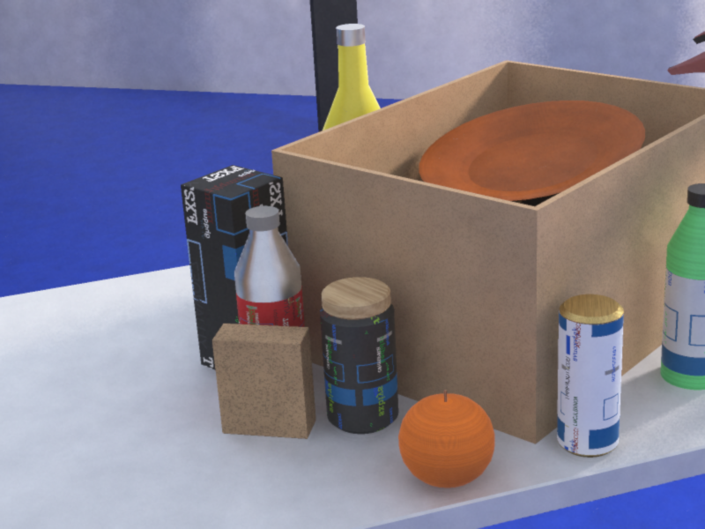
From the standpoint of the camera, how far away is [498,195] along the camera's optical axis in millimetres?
1203

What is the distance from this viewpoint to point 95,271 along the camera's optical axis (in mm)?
3262

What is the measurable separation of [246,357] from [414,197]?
0.674 feet

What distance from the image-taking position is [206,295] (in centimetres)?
120.3

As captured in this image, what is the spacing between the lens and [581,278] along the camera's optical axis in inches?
42.22

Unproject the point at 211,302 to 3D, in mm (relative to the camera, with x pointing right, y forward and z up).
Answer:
(-138, 1201, -38)

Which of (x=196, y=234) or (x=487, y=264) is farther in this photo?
(x=196, y=234)

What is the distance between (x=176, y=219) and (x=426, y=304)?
100.76 inches

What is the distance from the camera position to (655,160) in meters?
1.13

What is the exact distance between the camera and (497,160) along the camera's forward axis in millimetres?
1291

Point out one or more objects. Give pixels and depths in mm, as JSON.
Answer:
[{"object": "jar", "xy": [359, 354], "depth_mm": 1068}, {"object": "can", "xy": [589, 375], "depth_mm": 1016}]

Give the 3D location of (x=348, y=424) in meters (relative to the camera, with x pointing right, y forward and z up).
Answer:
(-0.004, 1.099, -0.144)

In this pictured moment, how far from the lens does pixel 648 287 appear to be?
46.50 inches

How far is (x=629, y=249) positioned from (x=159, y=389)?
1.553 feet

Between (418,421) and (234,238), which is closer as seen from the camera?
(418,421)

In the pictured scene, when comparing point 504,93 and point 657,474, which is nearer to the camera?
point 657,474

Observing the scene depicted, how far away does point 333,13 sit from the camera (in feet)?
13.28

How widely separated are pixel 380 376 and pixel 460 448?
5.08 inches
